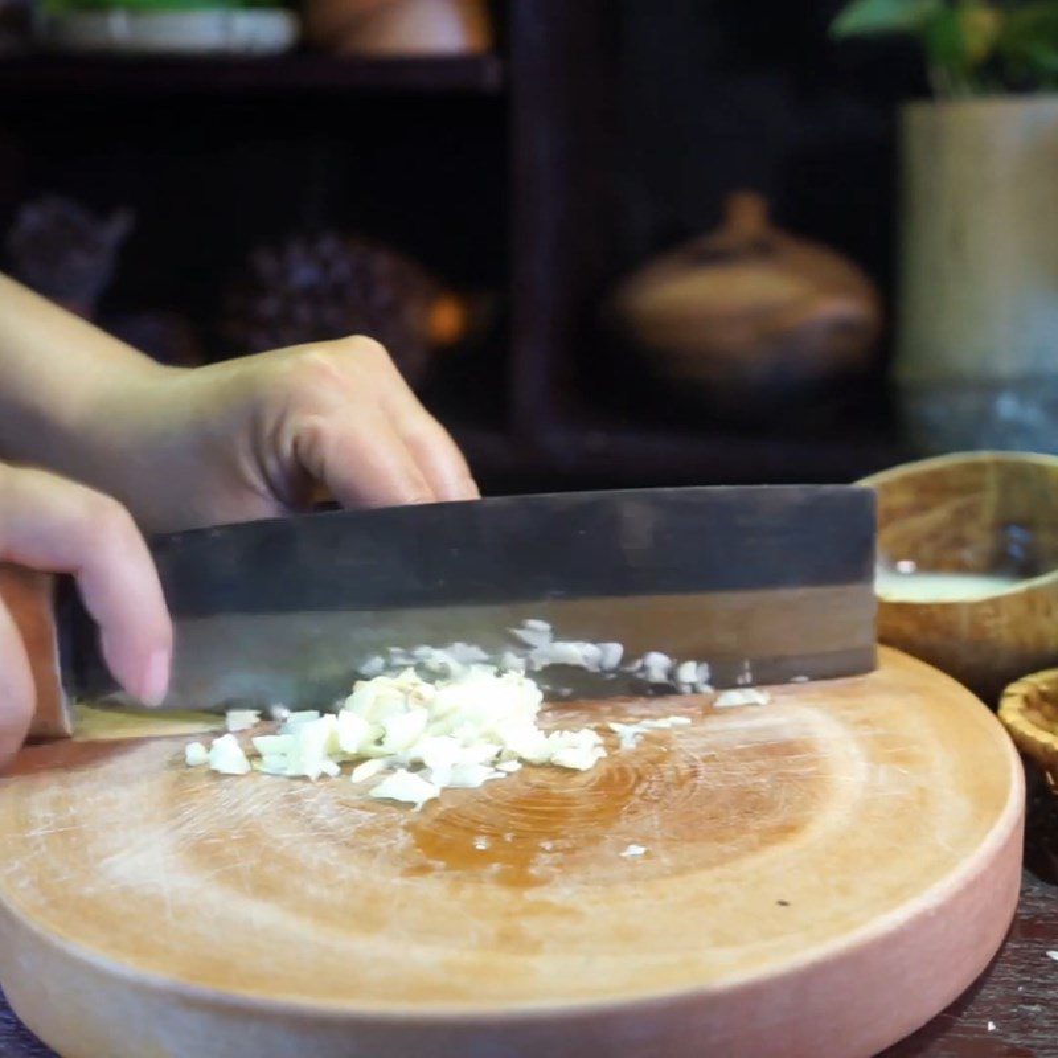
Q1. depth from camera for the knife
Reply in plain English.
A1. Approximately 20.1 inches.

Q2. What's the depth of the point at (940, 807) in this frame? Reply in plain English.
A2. That's 18.2 inches.

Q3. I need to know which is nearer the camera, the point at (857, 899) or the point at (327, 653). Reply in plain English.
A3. The nearer one is the point at (857, 899).

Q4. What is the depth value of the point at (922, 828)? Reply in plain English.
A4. Its depth is about 17.9 inches.

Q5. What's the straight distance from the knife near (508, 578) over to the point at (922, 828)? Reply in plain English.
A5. roughly 4.9 inches

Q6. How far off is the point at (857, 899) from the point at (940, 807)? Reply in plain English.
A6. Roughly 1.7 inches in a straight line.

